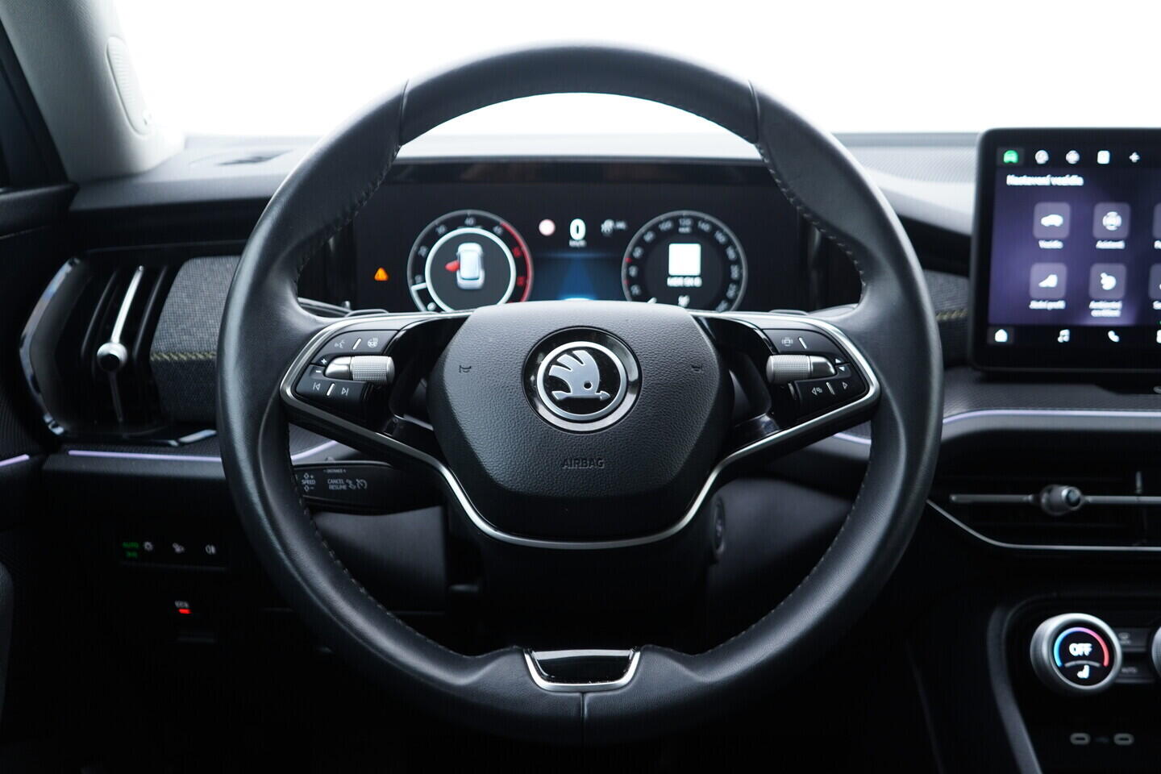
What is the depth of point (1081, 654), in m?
0.670
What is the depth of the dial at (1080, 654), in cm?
68.1
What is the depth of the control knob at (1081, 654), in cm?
68.1
